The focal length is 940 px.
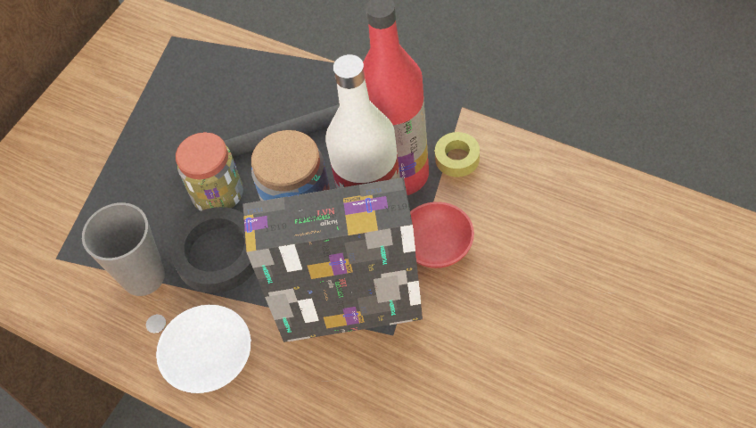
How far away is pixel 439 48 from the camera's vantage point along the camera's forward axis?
245.9 centimetres

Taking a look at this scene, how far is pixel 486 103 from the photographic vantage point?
2349 millimetres

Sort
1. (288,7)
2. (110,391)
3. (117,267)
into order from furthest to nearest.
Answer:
(288,7) → (110,391) → (117,267)

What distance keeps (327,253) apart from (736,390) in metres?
0.478

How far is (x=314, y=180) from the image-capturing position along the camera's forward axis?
1.093 m

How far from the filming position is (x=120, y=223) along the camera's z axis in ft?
3.709

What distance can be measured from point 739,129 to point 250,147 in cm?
143.3

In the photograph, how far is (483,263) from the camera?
1.148 meters

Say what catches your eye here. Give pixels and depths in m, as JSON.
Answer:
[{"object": "bowl", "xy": [440, 234], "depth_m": 1.170}]

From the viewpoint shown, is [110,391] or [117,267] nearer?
[117,267]

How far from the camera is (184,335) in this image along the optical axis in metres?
1.119

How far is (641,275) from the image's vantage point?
3.677 feet

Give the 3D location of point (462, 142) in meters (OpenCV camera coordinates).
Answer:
(0.109, -0.093, 1.227)

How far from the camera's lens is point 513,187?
1202 mm

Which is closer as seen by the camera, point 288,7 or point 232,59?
point 232,59

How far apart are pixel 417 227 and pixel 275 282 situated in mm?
247

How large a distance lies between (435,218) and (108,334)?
1.387 ft

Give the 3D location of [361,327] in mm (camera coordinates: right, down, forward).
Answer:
(-19, 134, 1110)
